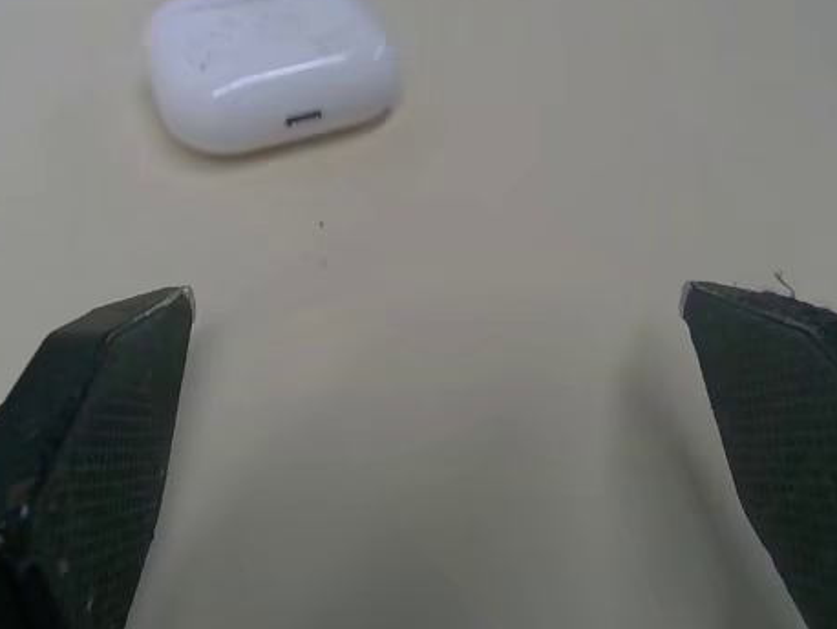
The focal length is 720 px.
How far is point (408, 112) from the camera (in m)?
0.16
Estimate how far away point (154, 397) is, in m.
0.08
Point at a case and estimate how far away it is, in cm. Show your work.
Pixel: (275, 63)
Endpoints: (152, 85), (388, 43)
Span in pixels = sqrt((388 - 152)**2 + (85 - 43)**2) = 240 px
True span ~ 4.8 cm
Distance = focal length * true span / span in pixels = 720 * 4.8 / 240 = 14.4 cm
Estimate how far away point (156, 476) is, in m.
0.08
